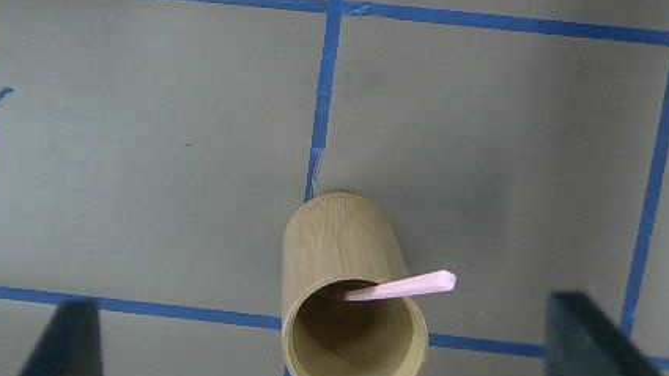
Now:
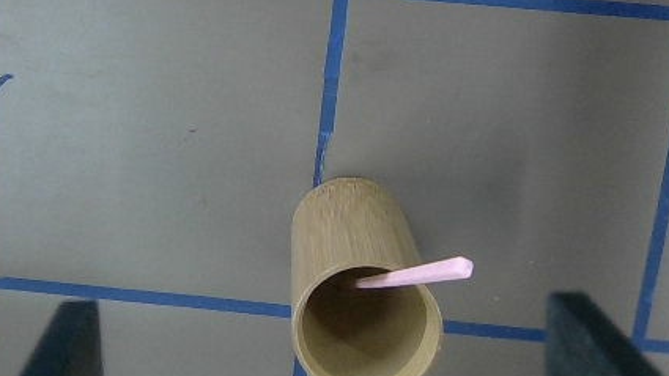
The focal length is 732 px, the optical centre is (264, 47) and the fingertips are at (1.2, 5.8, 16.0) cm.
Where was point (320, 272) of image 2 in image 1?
[310, 285]
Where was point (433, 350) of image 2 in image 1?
[419, 361]
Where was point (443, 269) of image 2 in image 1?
[429, 282]
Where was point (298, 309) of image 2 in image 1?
[288, 320]
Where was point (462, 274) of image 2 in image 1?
[447, 287]
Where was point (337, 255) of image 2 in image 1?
[327, 268]
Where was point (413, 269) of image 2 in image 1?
[400, 282]
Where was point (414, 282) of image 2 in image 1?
[401, 295]
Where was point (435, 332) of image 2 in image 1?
[421, 344]
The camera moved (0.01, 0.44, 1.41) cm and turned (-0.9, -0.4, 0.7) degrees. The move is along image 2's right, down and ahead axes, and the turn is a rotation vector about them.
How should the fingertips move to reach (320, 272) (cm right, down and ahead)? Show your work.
In image 1: (310, 285)
Lens distortion: small
With the camera's turn undone = (310, 285) rotated by (0.9, 0.4, -0.7) degrees = (318, 272)
Shift in x = 318 - 320 = -2 px, too small to triangulate
Depth by eye: about 39.5 cm
Right of the camera = (x - centre x) * depth / focal length = (320 - 264) * 39.5 / 732 = 3.0 cm
Down from the camera = (y - centre y) * depth / focal length = (272 - 47) * 39.5 / 732 = 12.1 cm
From the fingertips = (right, down, depth) - fingertips = (3.0, 12.1, 39.5) - (1.2, 5.8, 16.0) = (1.8, 6.3, 23.5) cm
Between the fingers? no
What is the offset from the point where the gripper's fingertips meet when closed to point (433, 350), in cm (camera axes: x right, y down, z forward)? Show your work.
In image 1: (419, 361)
Lens distortion: small
With the camera's turn undone = (419, 361) rotated by (0.9, 0.4, -0.7) degrees = (427, 346)
Shift in x = 427 - 433 = -6 px, too small to triangulate
Depth by eye: about 39.3 cm
Right of the camera = (x - centre x) * depth / focal length = (433 - 264) * 39.3 / 732 = 9.1 cm
Down from the camera = (y - centre y) * depth / focal length = (350 - 47) * 39.3 / 732 = 16.3 cm
From the fingertips = (right, down, depth) - fingertips = (9.1, 16.3, 39.3) - (1.2, 5.8, 16.0) = (7.9, 10.5, 23.3) cm
Between the fingers? no
